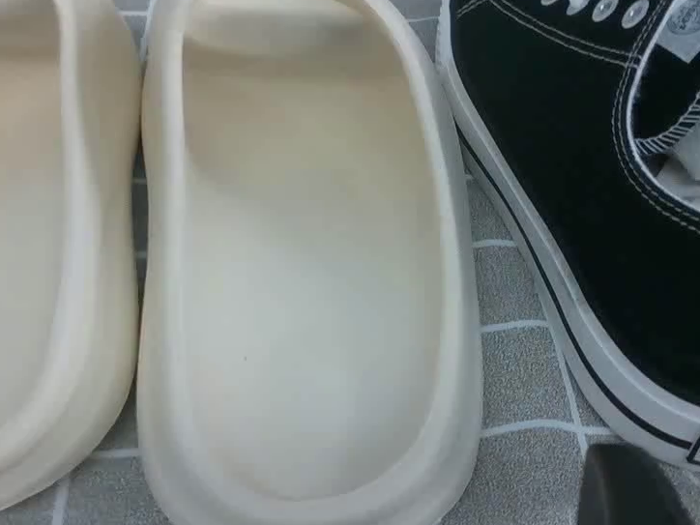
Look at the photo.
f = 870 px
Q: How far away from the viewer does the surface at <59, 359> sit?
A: 22.3 centimetres
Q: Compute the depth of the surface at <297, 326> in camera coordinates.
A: 25.4 centimetres
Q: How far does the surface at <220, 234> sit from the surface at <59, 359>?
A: 6.7 centimetres
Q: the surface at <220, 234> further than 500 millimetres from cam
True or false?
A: False
